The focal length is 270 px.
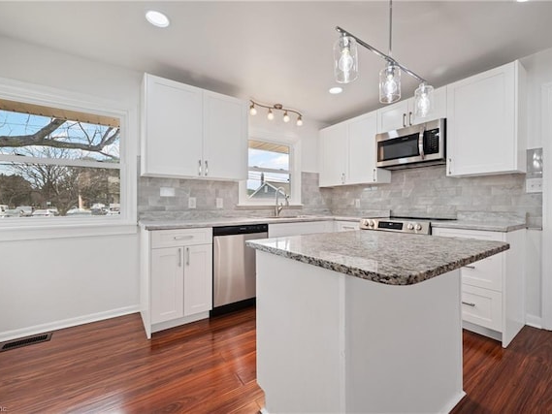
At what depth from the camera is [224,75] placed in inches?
109

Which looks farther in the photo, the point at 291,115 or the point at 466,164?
the point at 291,115

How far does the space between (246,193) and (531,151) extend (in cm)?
293

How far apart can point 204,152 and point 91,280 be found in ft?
5.27

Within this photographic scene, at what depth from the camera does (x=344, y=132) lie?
3726 mm

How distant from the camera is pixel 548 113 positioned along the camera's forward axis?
222 cm

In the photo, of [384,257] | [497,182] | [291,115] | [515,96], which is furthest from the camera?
[291,115]

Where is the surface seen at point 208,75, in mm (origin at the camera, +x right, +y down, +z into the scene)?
(-690, -1351, 2764)

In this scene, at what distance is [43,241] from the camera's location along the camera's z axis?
237 centimetres

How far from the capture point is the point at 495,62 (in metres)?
2.41

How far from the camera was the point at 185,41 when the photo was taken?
2.20 meters

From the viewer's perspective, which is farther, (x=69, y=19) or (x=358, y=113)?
(x=358, y=113)

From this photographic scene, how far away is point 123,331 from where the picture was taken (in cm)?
236

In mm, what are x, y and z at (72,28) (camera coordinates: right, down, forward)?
(-1553, -1365, 2098)

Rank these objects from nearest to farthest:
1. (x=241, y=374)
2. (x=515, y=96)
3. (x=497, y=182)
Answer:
(x=241, y=374)
(x=515, y=96)
(x=497, y=182)

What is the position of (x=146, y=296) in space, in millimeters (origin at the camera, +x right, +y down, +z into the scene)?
(-1131, 779, 2378)

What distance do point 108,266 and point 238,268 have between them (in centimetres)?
124

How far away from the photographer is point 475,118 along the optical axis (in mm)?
2410

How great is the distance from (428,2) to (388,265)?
6.14ft

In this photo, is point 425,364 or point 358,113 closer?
point 425,364

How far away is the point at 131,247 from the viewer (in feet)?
9.03

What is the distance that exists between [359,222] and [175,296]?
7.07ft

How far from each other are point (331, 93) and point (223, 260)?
2.28m
